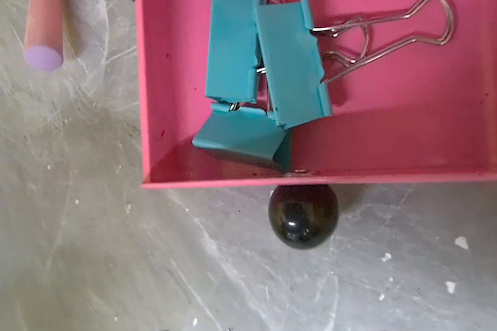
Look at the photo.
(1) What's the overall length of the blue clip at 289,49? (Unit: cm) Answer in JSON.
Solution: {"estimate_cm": 5.1}
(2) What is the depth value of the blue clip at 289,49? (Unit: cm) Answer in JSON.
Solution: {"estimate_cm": 16.0}
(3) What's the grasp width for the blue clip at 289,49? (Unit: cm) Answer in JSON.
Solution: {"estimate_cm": 2.5}
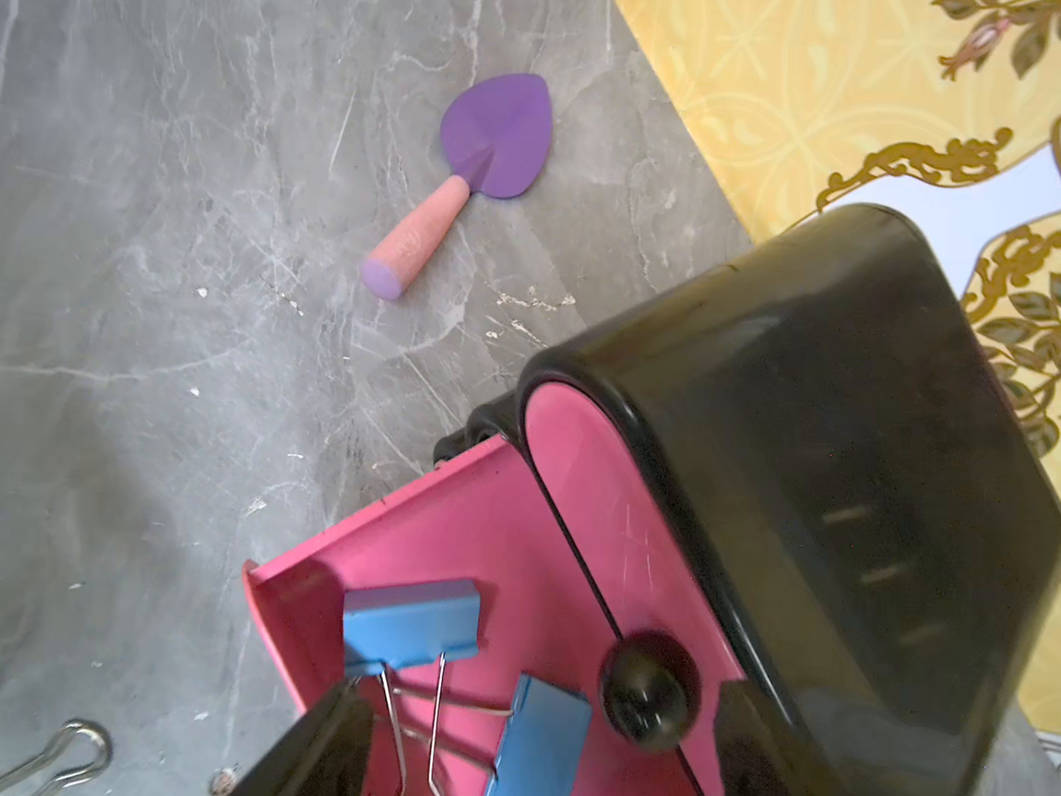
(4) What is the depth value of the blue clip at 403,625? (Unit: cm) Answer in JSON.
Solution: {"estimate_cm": 18.8}
